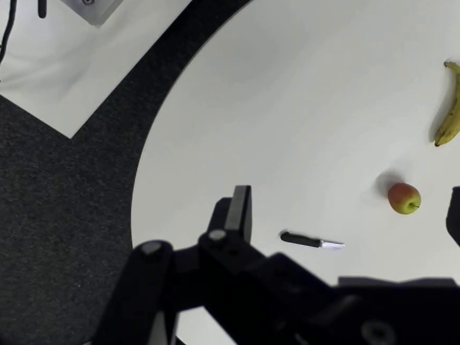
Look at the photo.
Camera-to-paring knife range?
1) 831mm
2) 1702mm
1

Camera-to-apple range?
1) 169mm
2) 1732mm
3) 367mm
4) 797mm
4

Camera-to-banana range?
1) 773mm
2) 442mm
1

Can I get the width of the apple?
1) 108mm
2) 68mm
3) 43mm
2

